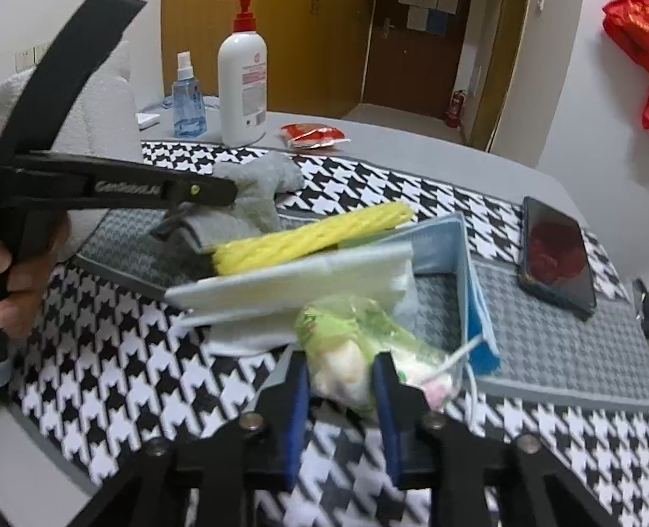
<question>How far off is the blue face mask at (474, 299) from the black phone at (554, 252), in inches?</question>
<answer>roughly 6.1 inches</answer>
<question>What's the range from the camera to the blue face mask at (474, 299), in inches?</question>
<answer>roughly 6.0 inches</answer>
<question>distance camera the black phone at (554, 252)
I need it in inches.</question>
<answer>roughly 9.1 inches</answer>
